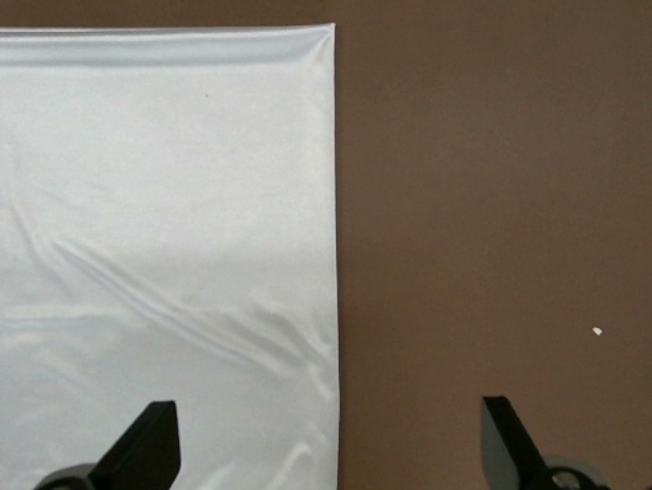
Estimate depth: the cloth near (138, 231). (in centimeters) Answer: 58.6 centimeters.
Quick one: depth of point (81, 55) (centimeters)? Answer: 56.9 centimeters.
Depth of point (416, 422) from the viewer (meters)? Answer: 0.580 meters.
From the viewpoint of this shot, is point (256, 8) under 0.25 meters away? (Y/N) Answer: N.
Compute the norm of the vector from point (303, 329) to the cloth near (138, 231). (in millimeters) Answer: 213 millimeters.
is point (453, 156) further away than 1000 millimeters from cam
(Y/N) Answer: N.
